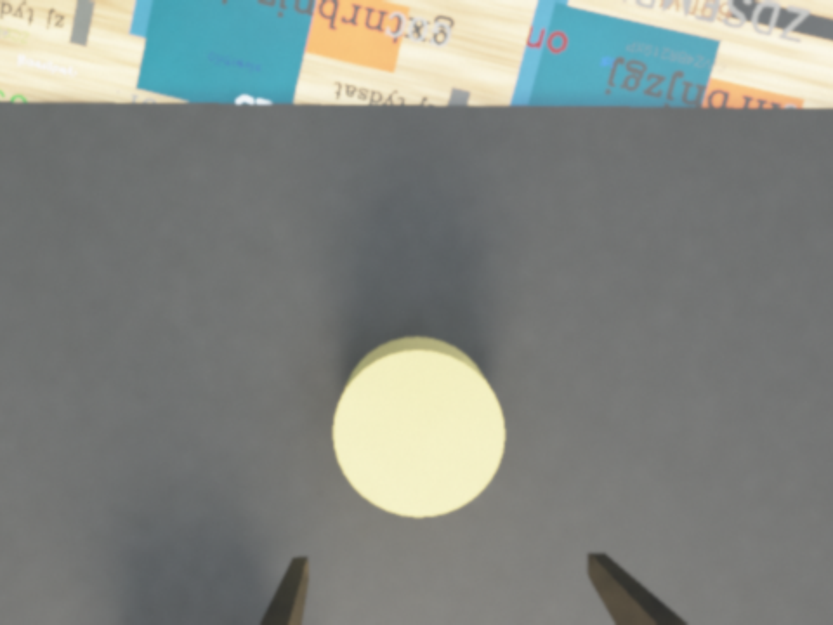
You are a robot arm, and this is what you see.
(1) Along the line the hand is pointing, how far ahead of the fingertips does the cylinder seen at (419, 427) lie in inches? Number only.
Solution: 3.6
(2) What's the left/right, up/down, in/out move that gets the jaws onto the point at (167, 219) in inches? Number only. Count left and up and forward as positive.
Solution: 4.0, 3.4, 5.0
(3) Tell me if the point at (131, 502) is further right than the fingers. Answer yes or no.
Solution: No.
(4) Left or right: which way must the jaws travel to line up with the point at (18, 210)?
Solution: left
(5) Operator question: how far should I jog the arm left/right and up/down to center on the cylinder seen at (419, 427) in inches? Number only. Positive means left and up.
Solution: 0.0, 0.4
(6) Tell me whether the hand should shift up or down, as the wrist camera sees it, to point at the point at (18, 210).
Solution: up
